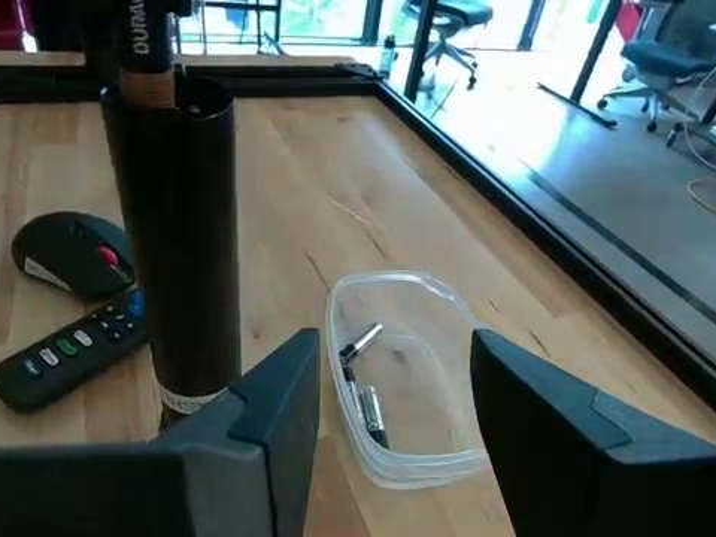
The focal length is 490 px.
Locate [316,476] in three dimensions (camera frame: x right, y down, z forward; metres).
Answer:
(-0.023, 0.117, 0.272)

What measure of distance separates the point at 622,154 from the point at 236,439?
10.769ft

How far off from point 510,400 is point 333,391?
0.808ft

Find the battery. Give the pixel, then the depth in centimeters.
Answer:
(151, 42), 11.8 centimeters

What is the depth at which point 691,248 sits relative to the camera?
2.141 m

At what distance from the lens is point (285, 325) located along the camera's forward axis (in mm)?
357

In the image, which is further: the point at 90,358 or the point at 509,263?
the point at 509,263

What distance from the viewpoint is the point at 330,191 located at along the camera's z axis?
51.2 cm

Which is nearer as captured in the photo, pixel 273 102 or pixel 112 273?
pixel 112 273

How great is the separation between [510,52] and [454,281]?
12.308 feet

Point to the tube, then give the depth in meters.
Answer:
(190, 255), 0.151 meters

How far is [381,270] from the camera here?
1.383 ft

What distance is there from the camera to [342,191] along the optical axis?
0.515 metres

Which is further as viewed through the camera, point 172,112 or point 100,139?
point 100,139

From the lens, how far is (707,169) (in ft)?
9.310

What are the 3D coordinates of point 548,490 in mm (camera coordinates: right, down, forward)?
(28, 33, 71)

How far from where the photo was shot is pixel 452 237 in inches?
18.77

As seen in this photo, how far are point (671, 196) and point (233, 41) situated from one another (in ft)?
9.163

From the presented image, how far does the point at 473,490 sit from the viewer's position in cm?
27.8
